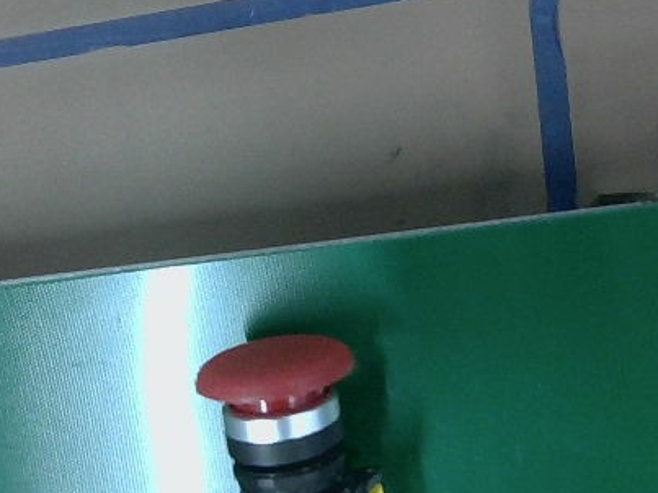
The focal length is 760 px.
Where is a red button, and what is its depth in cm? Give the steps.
Pixel: (280, 376)
Endpoints: (196, 386), (353, 366)
Size in pixels = √((353 − 196)² + (386 − 366)²) = 158 px
Actual size ≈ 3.9 cm
Depth = focal length × actual size / size in pixels = 760 × 3.9 / 158 = 18.8 cm
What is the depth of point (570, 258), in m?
0.20
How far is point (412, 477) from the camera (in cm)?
20.7
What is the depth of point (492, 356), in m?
0.20
